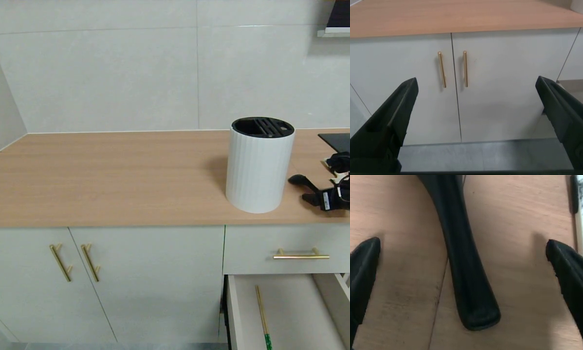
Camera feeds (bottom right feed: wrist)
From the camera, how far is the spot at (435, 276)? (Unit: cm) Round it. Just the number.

14

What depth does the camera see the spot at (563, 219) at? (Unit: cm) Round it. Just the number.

16

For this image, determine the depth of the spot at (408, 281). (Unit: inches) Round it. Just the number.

5

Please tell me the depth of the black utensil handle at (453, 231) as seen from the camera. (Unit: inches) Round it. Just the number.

5

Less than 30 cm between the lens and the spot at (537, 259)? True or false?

true

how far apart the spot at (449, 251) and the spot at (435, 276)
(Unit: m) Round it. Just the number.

0.02

